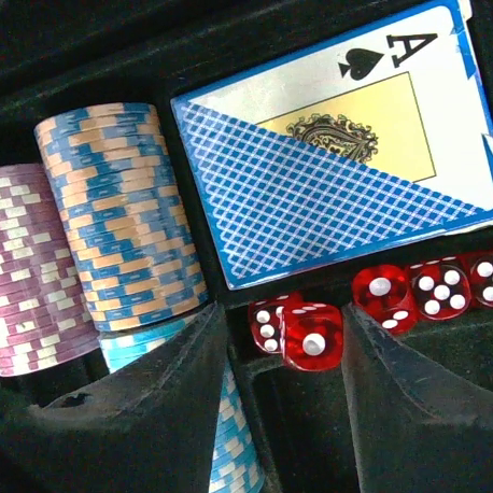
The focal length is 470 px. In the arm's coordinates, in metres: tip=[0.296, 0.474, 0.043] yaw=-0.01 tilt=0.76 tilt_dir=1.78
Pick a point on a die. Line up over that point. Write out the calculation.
Die: at (309, 320)
Going straight down, the gripper lands at: (281, 314)
Offset right in the picture ≈ 0.010 m
Offset up in the picture ≈ 0.000 m
Picture right, in the arm's axes = (cos(yaw), sin(yaw)) = (cos(-0.01), sin(-0.01)) = (1.000, -0.010)
Picture up, in the arm's axes = (-sin(yaw), cos(yaw)) = (0.010, 1.000)
Move = offset right * picture right + offset up * picture up = 0.010 * (1.000, -0.010) + 0.000 * (0.010, 1.000) = (0.010, 0.000) m
Target = tip + move = (0.296, 0.474) + (0.010, 0.000) = (0.306, 0.474) m
Length of the move = sqrt(0.010^2 + 0.000^2) = 0.010 m
Lined up to begin with (within 0.02 m)? 0.010 < 0.02, so yes
